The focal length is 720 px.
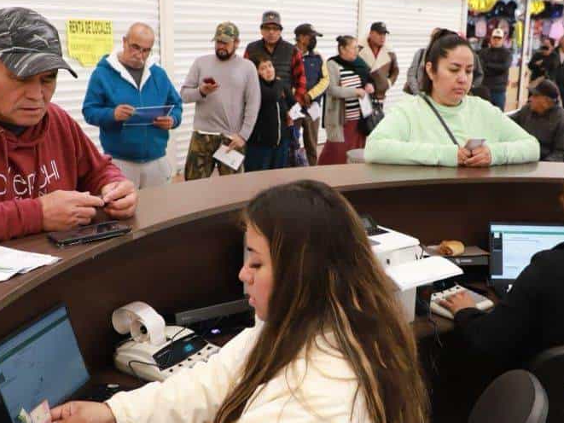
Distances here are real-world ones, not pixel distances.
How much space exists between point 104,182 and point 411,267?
104 centimetres

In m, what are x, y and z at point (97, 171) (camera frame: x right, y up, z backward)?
(-0.59, 0.13, -2.35)

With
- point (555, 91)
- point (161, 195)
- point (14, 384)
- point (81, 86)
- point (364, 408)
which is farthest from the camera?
point (81, 86)

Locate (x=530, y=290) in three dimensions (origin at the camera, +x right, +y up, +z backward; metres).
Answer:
(0.77, -0.24, -2.16)

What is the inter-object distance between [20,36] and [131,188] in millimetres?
504

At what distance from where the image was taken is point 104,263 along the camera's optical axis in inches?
85.6

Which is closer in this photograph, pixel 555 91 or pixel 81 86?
pixel 555 91

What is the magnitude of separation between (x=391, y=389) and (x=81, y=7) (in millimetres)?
5512

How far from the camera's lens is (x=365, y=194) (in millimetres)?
2985

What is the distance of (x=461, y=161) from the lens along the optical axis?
302cm

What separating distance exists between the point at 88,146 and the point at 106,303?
1.67 ft

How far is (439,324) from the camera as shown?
2.53 metres

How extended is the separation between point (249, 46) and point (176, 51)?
1384 mm

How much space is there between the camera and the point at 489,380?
9.91 ft

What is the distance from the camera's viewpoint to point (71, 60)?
6138 millimetres

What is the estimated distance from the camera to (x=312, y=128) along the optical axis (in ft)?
22.5

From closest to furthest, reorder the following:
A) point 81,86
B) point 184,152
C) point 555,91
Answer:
point 555,91, point 81,86, point 184,152

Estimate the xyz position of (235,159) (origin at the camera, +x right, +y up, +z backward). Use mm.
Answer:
(-295, 339, -4693)

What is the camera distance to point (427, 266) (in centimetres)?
239

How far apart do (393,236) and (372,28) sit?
5.32 meters

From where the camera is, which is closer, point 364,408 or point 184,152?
point 364,408

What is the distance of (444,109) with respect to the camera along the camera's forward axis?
3.20m

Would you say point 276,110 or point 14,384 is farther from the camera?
point 276,110
